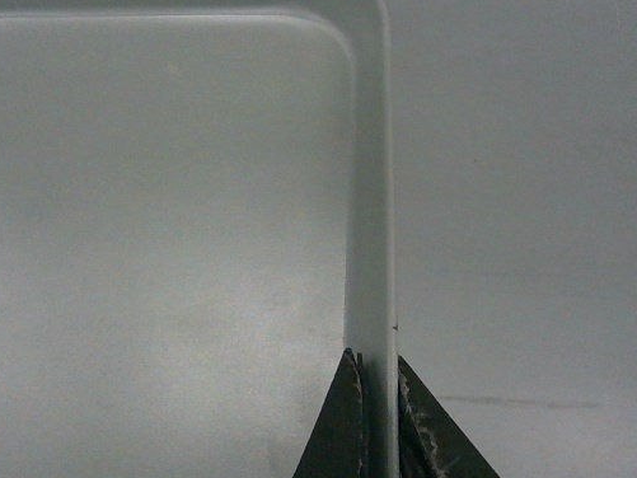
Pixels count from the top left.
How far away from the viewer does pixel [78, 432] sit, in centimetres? Looks like 10.0 cm.
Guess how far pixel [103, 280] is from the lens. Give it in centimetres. The depth is 11.5 cm.
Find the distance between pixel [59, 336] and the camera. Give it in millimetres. Roughly 109 mm from the viewpoint.
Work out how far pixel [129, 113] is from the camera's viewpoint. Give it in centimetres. 13.8 cm.
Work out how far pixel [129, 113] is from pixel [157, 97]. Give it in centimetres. They're about 0.9 cm apart.
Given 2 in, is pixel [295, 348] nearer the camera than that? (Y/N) N.
